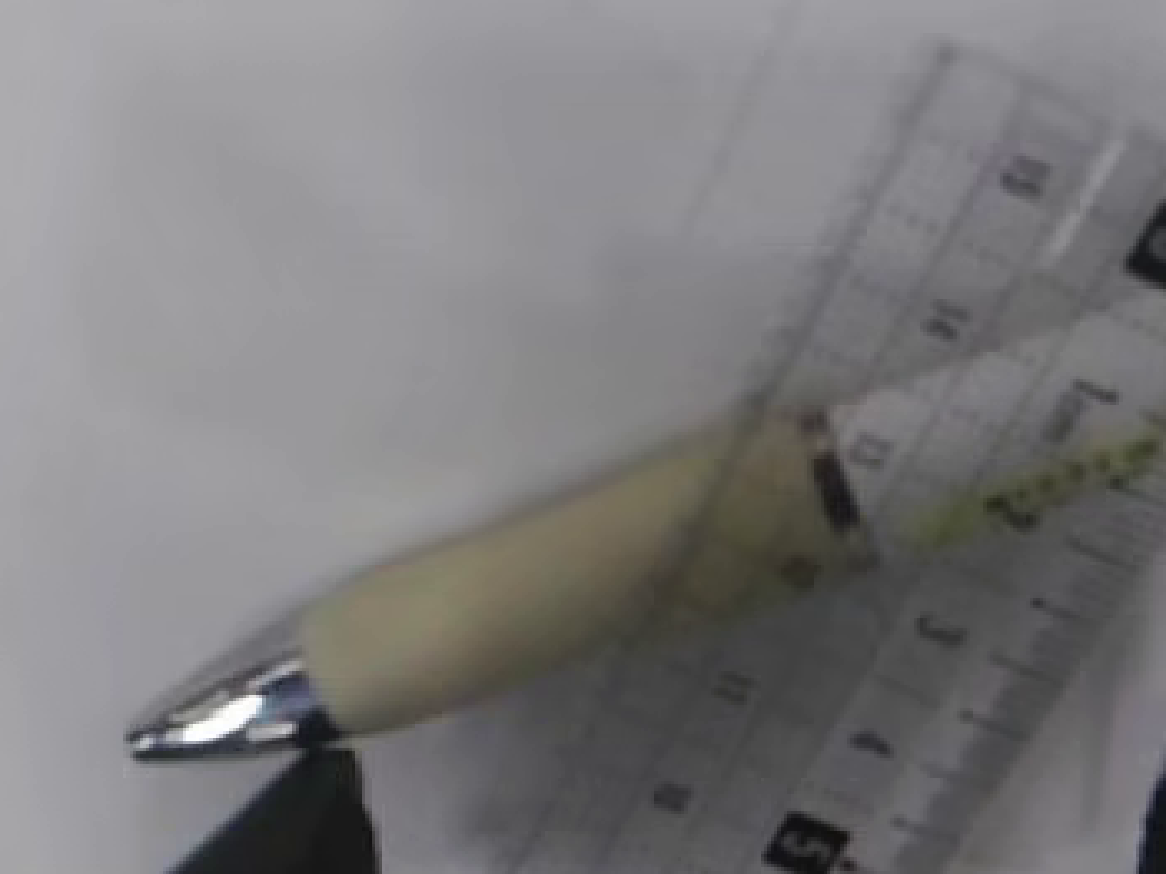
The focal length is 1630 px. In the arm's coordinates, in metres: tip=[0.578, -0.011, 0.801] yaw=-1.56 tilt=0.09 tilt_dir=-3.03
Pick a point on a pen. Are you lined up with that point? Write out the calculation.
Pen: pixel (599, 586)
Spot straight below the gripper: (752, 794)
Offset right in the picture: about -0.010 m
Offset up in the picture: about 0.019 m
Picture right, in the arm's axes = (cos(yaw), sin(yaw)) = (cos(-1.56), sin(-1.56)) = (0.011, -1.000)
Picture up, in the arm's axes = (-sin(yaw), cos(yaw)) = (1.000, 0.011)
Move = offset right * picture right + offset up * picture up = -0.010 * (0.011, -1.000) + 0.019 * (1.000, 0.011) = (0.019, 0.010) m
New position = tip + move = (0.578, -0.011) + (0.019, 0.010) = (0.597, -0.001) m
Distance to move = sqrt(0.019^2 + 0.010^2) = 0.021 m
Lined up (within 0.02 m)? 0.021 >= 0.02, so no
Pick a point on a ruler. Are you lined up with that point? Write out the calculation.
Ruler: pixel (928, 716)
Spot straight below the gripper: (752, 794)
Offset right in the picture: about 0.012 m
Offset up in the picture: about 0.011 m
Picture right, in the arm's axes = (cos(yaw), sin(yaw)) = (cos(-1.56), sin(-1.56)) = (0.011, -1.000)
Picture up, in the arm's axes = (-sin(yaw), cos(yaw)) = (1.000, 0.011)
Move = offset right * picture right + offset up * picture up = 0.012 * (0.011, -1.000) + 0.011 * (1.000, 0.011) = (0.011, -0.012) m
New position = tip + move = (0.578, -0.011) + (0.011, -0.012) = (0.589, -0.023) m
Distance to move = sqrt(0.011^2 + (-0.012)^2) = 0.016 m
Lined up (within 0.02 m)? 0.016 < 0.02, so yes
